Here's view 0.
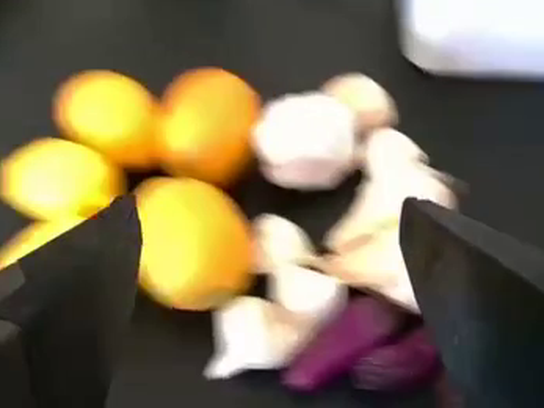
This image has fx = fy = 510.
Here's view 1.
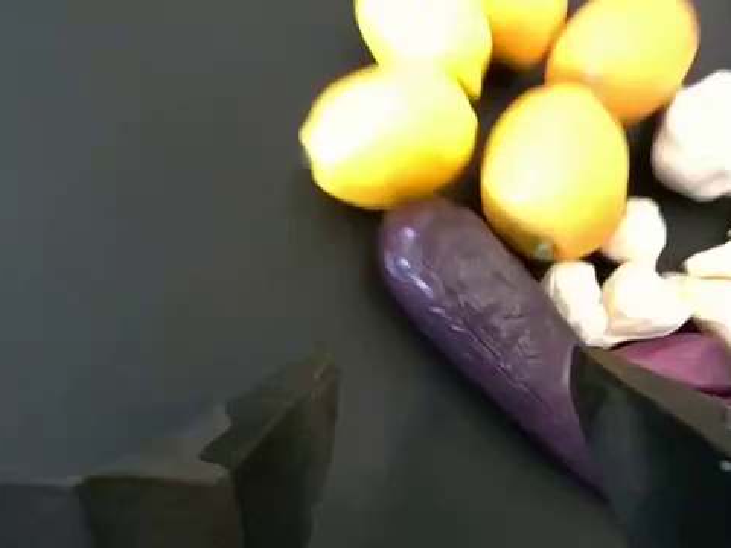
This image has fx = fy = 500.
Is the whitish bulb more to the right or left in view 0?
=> right
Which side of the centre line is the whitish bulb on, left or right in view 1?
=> right
